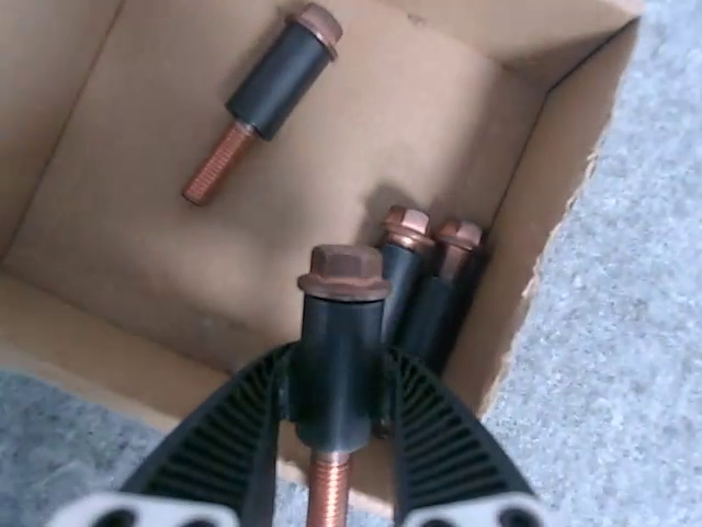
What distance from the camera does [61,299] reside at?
0.557 feet

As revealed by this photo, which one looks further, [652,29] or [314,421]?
[652,29]

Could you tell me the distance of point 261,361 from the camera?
0.369 ft

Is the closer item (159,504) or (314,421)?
(159,504)

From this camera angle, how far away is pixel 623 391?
0.187m

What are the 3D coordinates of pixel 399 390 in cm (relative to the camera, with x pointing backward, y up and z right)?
(-10.7, -2.7, 0.8)

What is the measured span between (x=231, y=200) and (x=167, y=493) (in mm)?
118

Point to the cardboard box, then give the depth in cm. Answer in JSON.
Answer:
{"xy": [132, 198], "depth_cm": 17.3}

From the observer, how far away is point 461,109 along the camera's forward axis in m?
0.183

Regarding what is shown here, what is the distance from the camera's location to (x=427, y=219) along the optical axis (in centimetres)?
16.6

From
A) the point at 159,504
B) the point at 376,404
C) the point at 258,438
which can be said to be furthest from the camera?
the point at 376,404

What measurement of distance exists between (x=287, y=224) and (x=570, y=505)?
0.148 metres

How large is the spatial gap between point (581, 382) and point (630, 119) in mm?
102

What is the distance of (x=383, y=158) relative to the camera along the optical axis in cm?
18.1

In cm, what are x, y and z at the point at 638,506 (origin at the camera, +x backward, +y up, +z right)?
(-18.7, -9.2, 10.4)

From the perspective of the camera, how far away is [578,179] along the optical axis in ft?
0.443

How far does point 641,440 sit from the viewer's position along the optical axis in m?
0.187
